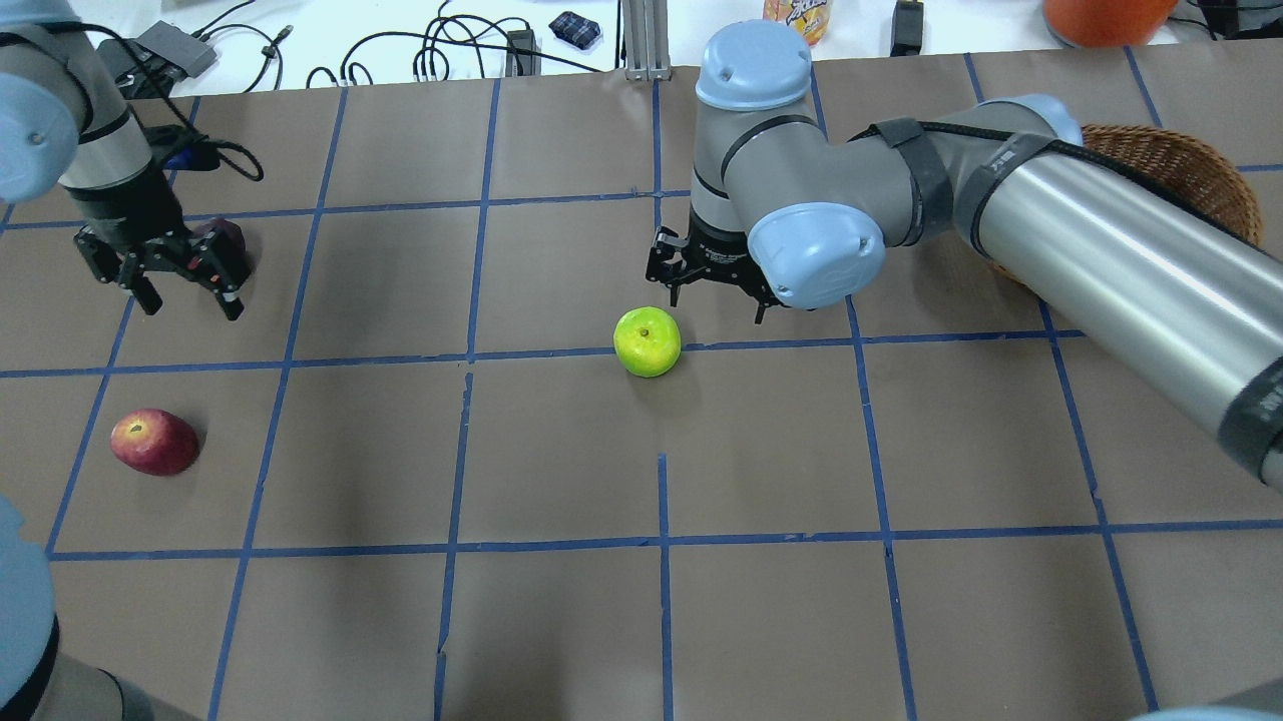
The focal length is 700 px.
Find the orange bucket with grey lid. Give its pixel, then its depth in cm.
(1098, 24), 109.5 cm
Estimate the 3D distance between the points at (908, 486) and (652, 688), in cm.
36.0
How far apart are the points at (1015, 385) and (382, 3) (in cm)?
123.9
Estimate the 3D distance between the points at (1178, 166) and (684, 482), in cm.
75.9
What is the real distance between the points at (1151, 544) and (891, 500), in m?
0.274
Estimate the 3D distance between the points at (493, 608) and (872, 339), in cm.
55.0
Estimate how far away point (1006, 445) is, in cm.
80.9
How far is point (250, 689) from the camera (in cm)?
74.4
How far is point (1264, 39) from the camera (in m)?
1.049
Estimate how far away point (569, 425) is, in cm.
84.7
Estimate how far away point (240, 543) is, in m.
0.807
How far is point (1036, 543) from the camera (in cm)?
76.6
